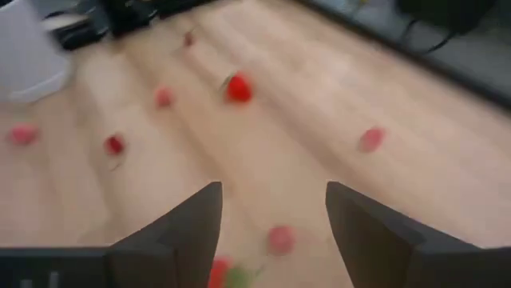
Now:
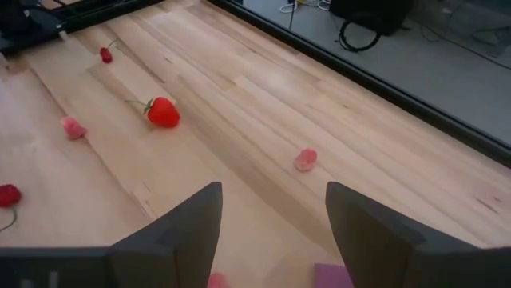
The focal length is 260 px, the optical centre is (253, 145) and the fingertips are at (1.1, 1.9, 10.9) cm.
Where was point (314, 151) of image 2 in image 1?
[380, 130]
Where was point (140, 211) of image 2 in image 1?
[218, 170]
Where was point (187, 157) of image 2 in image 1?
[258, 128]
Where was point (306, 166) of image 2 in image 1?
[370, 143]
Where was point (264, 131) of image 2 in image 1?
[330, 110]
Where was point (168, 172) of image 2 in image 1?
[241, 140]
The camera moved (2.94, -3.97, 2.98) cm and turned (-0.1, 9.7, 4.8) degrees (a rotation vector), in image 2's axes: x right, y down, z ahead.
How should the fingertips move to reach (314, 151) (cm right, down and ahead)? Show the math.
In image 1: (380, 130)
Lens distortion: small
Corrected for the turn = (380, 130) rotated by (0.1, -9.7, -4.8) degrees = (328, 122)
Shift in y = 122 - 151 = -29 px
Pixels from centre = 122 - 145 = -23 px
Depth = (focal length · move down - pixels from centre · move ahead) / shift = (260 · (-3.97) - (-23) · 2.98) / (-29) = (-1032.2 - (-68.54)) / (-29) = -963.66 / (-29) = 33.2 cm
Right of the camera = (x - centre x) · depth / focal length = (314 - 253) · 33.2 / 260 = 7.8 cm
Down from the camera = (y - centre y) · depth / focal length = (151 - 145) · 33.2 / 260 = 0.8 cm
From the fingertips = (right, down, depth) - fingertips = (7.8, 0.8, 33.2) - (1.1, 1.9, 10.9) = (6.7, -1.1, 22.3) cm
If I closed now, would that point be between the fingertips? no
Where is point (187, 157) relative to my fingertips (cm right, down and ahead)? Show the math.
In image 1: (258, 128)
Lens distortion: small
Corrected for the turn = (258, 128) rotated by (0.1, -9.7, -4.8) degrees = (212, 129)
Shift in y = 129 - 157 = -28 px
Pixels from centre = 129 - 145 = -16 px
Depth = (focal length · move down - pixels from centre · move ahead) / shift = (260 · (-3.97) - (-16) · 2.98) / (-28) = (-1032.2 - (-47.68)) / (-28) = -984.52 / (-28) = 35.2 cm
Right of the camera = (x - centre x) · depth / focal length = (187 - 253) · 35.2 / 260 = -8.9 cm
Down from the camera = (y - centre y) · depth / focal length = (157 - 145) · 35.2 / 260 = 1.6 cm
From the fingertips = (right, down, depth) - fingertips = (-8.9, 1.6, 35.2) - (1.1, 1.9, 10.9) = (-10.0, -0.3, 24.3) cm
If I closed now, would that point be between the fingertips? no
